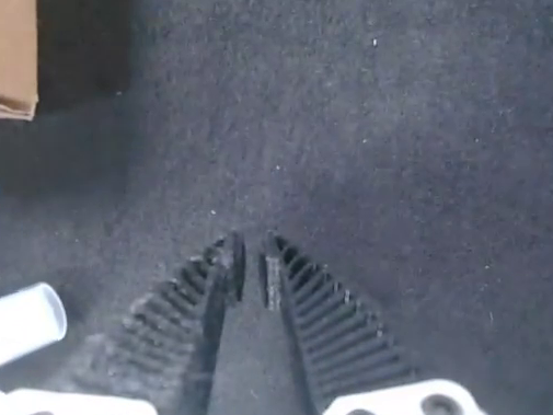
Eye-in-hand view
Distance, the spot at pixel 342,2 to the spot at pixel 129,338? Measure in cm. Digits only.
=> 11.6
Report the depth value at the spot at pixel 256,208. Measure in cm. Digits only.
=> 15.7
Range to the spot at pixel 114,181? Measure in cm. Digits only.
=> 15.4
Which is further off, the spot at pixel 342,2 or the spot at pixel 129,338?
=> spot at pixel 342,2
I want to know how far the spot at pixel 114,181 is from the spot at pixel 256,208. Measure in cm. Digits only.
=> 4.5
